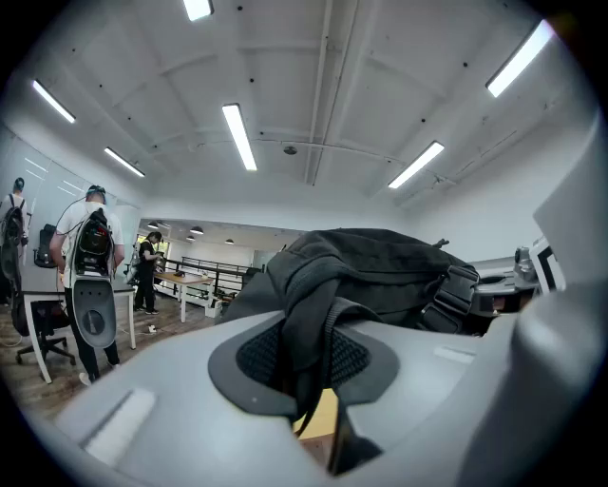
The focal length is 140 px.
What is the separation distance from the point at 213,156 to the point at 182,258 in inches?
192.43

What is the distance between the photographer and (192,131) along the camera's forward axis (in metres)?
2.234

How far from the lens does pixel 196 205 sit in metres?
3.412

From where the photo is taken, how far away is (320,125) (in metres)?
2.098

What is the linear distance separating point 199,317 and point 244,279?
1278mm

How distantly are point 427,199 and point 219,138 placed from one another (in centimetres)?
524.7

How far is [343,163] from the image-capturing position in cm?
292.8

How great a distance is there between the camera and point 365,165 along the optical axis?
282.5 cm

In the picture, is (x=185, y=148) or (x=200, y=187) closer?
(x=185, y=148)

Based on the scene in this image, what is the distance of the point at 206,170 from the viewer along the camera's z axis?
3585mm

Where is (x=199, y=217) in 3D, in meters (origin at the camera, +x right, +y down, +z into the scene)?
(-2.705, -0.649, 3.362)

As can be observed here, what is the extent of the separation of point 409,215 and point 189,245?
8494 mm

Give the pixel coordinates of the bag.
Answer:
(380,270)

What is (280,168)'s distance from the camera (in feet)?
11.331

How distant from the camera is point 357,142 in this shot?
2.344m

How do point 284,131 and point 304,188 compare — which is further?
point 304,188

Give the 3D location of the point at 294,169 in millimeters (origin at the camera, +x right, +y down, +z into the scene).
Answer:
(-174, -1835, 3435)

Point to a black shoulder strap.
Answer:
[304, 329]

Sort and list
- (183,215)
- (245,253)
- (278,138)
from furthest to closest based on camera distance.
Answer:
1. (245,253)
2. (183,215)
3. (278,138)
